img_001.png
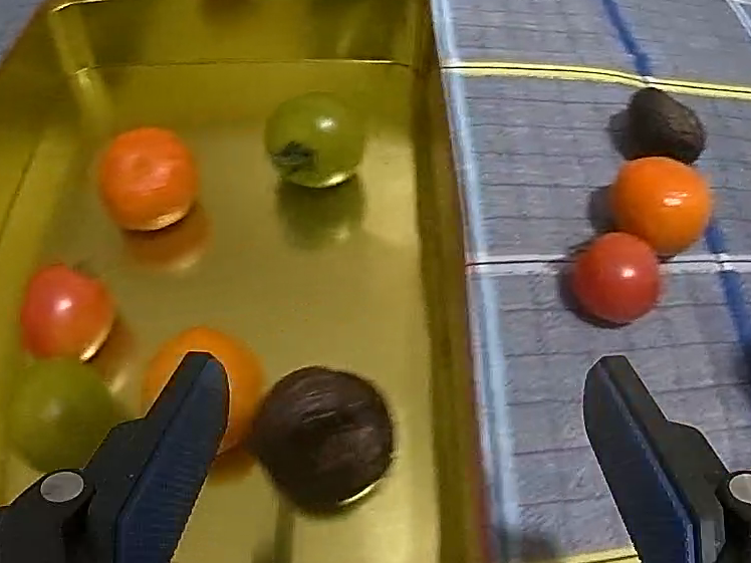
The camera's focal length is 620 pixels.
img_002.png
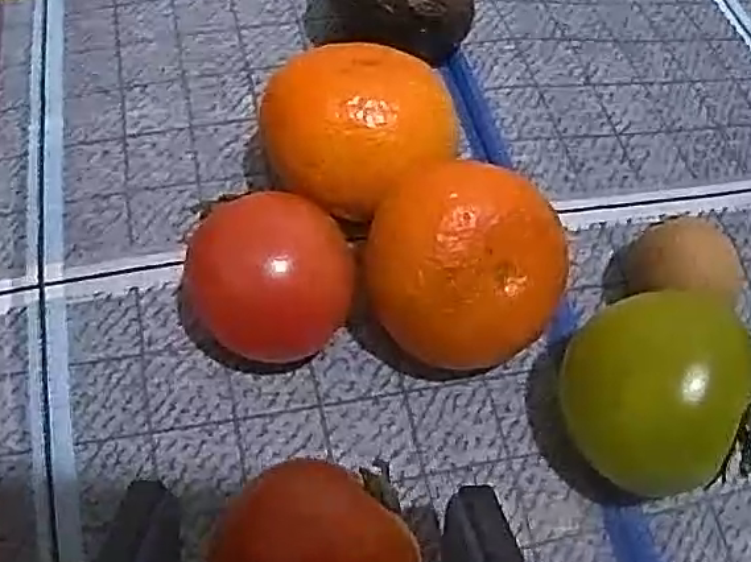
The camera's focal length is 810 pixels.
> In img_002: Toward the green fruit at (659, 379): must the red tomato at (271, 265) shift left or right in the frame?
right
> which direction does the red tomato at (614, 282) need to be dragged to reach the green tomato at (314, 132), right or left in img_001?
left
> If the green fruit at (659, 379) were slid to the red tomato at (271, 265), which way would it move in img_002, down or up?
up
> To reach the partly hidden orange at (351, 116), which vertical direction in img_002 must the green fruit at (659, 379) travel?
up
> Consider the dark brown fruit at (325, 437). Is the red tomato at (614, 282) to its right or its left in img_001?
right
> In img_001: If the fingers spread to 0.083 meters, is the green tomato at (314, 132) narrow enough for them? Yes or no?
Yes
